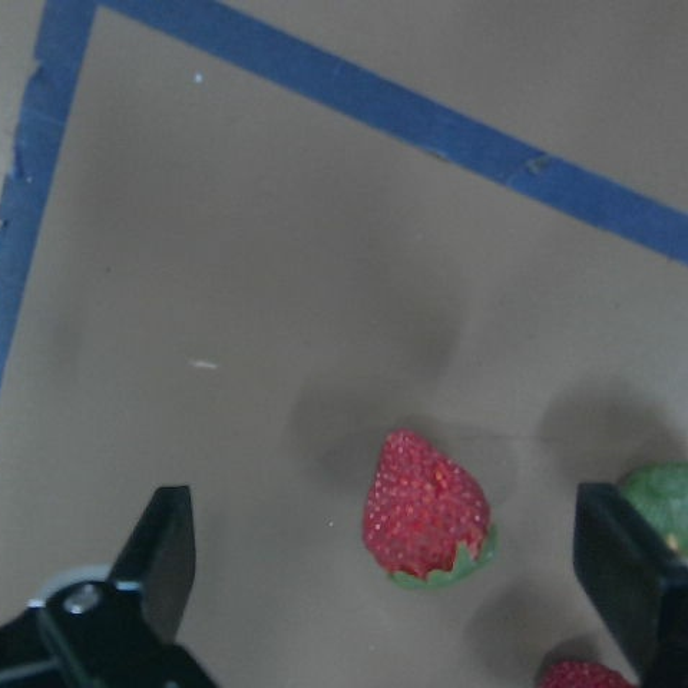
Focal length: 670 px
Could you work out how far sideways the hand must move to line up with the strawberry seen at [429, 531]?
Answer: 1.0 cm right.
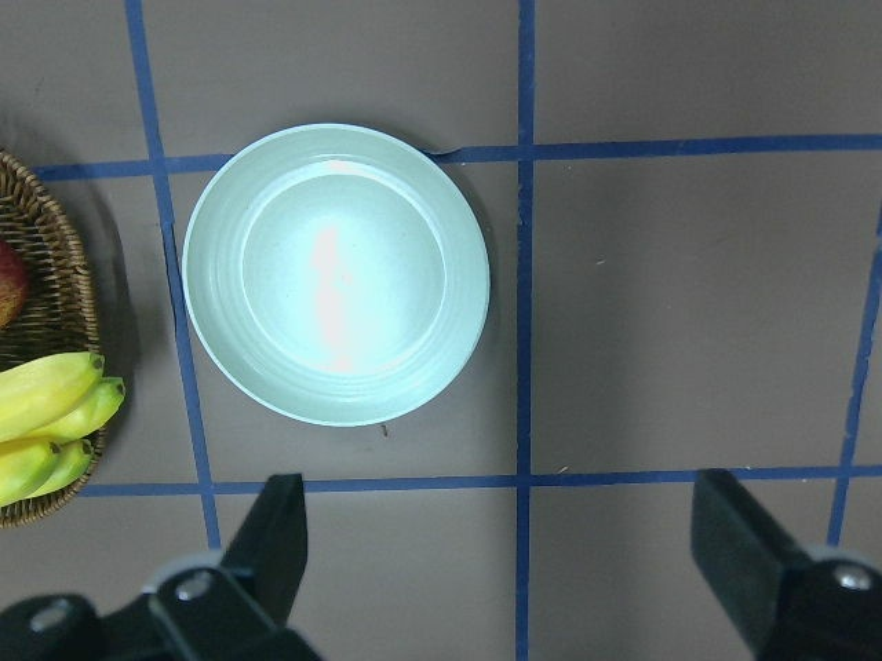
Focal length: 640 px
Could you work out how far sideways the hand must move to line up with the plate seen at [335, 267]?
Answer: 9.5 cm left.
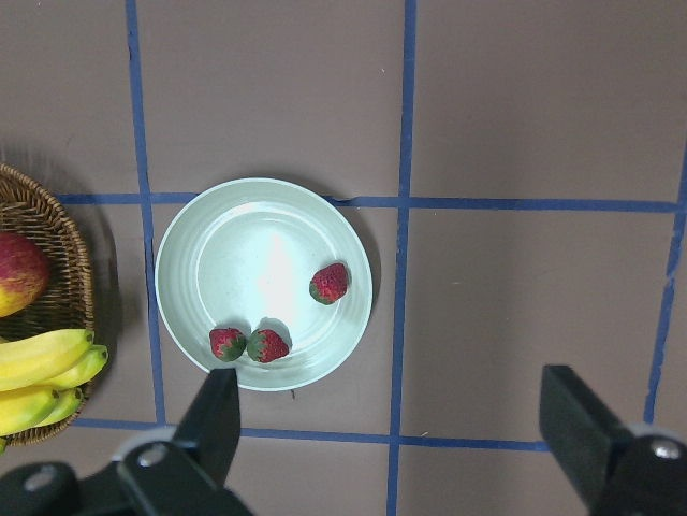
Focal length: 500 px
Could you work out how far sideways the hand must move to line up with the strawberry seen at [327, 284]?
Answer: 3.8 cm left.
